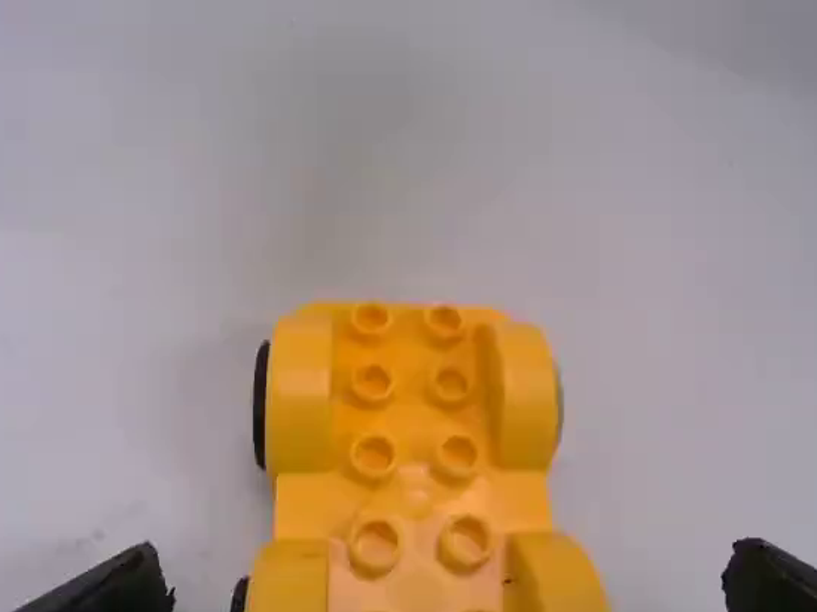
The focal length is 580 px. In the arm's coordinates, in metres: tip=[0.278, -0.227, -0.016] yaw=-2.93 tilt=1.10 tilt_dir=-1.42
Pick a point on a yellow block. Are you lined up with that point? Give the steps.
Yellow block: pixel (418, 587)
Spot straight below the gripper: (445, 582)
Error right in the image ≈ -0.004 m
Error up in the image ≈ -0.001 m
Image right, in the arm's axes = (cos(yaw), sin(yaw)) = (cos(-2.93), sin(-2.93)) = (-0.978, -0.210)
Image up, in the arm's axes = (-sin(yaw), cos(yaw)) = (0.210, -0.978)
Move = error right · image right + error up · image up = -0.004 · (-0.978, -0.210) + (-0.001) · (0.210, -0.978) = (0.004, 0.002) m
Goal = tip + move = (0.278, -0.227) + (0.004, 0.002) = (0.282, -0.225) m
Length of the move = √(0.004² + 0.002²) = 0.004 m
Lined up (within 0.02 m)? 0.004 < 0.02, so yes
